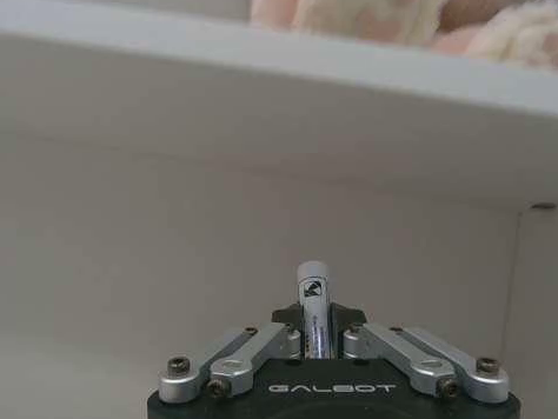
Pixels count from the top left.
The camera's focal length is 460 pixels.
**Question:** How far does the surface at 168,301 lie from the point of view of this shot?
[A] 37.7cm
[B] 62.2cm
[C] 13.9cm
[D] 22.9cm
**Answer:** A

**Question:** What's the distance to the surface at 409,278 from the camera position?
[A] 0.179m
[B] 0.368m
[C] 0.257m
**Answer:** B

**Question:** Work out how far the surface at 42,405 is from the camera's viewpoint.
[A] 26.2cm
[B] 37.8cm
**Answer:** B

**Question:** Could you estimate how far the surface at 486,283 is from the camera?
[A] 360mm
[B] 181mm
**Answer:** A

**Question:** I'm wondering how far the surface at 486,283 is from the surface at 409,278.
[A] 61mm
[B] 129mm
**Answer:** A

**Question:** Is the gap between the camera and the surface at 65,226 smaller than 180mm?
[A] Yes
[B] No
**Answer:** B

